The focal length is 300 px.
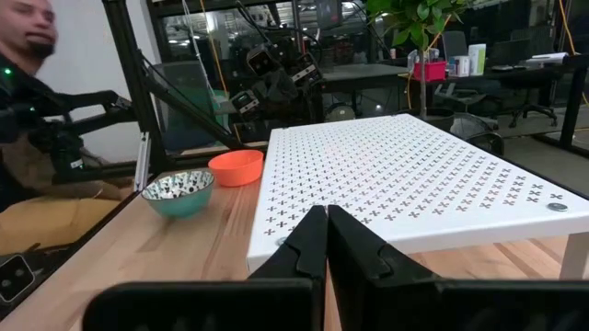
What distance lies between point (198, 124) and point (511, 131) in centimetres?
337.2

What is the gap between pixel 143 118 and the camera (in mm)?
717

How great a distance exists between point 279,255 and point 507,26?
3563 mm

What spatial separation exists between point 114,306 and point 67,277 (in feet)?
1.62

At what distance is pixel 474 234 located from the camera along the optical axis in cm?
17.8

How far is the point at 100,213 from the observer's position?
2.164 feet

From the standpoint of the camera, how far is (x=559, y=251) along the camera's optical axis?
334mm

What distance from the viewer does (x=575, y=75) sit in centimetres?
250.1

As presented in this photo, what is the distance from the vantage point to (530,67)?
2.33 metres

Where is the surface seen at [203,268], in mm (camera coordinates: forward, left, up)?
(389, 128, -136)

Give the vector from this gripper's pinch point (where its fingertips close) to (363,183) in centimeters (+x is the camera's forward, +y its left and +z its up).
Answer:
(14.5, -4.3, 0.4)

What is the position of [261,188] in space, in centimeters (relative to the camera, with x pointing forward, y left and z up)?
(26.9, 3.6, -2.0)

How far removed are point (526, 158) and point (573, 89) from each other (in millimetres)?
704

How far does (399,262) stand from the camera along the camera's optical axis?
0.06 meters

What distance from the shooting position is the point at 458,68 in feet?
7.02

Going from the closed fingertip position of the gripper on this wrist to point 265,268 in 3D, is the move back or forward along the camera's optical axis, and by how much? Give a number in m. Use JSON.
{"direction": "back", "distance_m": 0.048}

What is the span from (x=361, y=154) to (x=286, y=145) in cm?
10.6

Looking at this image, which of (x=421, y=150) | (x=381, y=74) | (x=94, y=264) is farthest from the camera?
(x=381, y=74)

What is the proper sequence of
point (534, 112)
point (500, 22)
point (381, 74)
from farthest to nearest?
point (534, 112)
point (500, 22)
point (381, 74)

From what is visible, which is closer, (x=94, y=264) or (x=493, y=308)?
(x=493, y=308)

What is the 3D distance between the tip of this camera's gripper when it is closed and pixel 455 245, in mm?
113

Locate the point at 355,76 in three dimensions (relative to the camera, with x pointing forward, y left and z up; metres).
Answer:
(1.161, -0.215, 0.353)

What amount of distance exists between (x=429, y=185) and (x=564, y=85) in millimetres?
3935

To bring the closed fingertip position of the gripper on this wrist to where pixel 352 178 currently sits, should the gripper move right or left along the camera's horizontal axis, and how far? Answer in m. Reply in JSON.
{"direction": "right", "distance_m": 0.036}

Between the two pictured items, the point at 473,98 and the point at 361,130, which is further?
the point at 473,98

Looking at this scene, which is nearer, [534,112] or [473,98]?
[473,98]

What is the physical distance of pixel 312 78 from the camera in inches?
22.25
